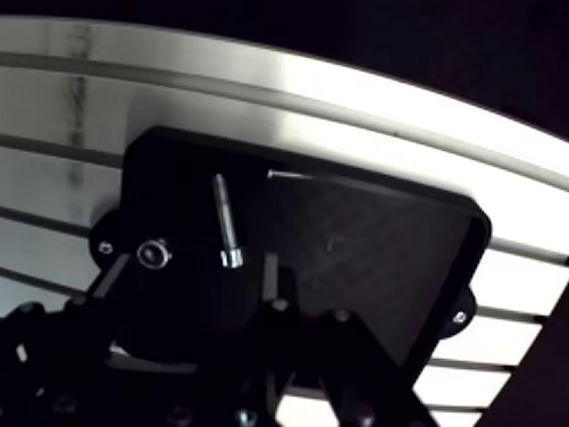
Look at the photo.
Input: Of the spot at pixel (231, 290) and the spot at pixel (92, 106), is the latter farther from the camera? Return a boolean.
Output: false
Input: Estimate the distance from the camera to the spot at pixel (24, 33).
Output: 19.4 centimeters
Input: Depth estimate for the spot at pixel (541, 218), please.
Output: 23.7 centimeters
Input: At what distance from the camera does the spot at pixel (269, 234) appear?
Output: 23.8 centimeters
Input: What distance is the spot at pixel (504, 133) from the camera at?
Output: 21.7 centimeters
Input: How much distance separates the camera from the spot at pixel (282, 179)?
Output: 22.6 centimeters
